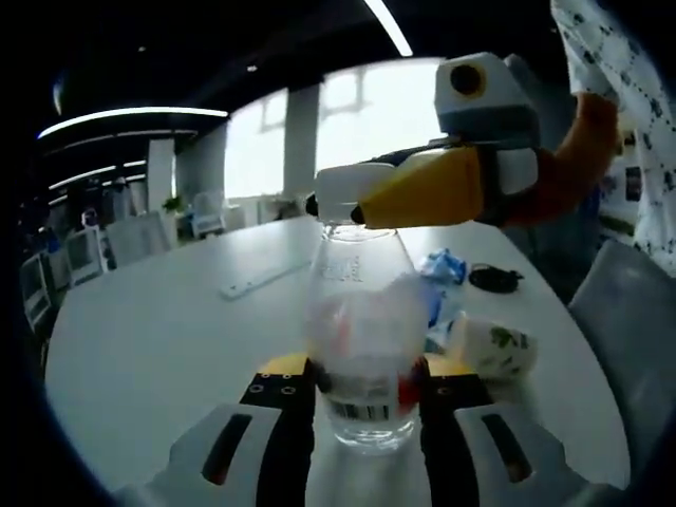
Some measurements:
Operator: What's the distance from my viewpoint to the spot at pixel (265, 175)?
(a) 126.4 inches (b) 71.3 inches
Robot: a
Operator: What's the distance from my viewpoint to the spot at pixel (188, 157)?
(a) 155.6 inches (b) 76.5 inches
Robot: a
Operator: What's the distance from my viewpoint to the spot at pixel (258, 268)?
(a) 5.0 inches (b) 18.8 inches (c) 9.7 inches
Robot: b
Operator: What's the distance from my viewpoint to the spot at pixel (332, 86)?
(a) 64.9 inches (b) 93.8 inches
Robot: b
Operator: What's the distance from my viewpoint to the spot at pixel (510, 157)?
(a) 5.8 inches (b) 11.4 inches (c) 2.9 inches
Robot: c
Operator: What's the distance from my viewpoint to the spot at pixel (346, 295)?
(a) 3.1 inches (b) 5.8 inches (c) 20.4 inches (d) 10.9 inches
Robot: a
